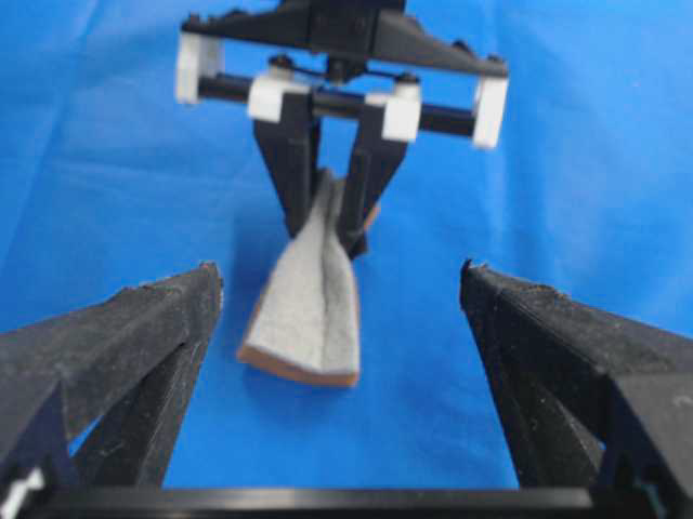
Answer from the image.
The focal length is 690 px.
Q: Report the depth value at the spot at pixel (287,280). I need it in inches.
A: around 11.6 in
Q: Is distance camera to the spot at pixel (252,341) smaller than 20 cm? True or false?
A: false
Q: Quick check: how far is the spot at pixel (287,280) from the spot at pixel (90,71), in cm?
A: around 21.8 cm
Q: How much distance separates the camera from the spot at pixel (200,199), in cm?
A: around 37.4 cm
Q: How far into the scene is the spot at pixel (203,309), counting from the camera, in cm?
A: around 15.1 cm
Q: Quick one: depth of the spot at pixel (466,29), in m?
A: around 0.457 m
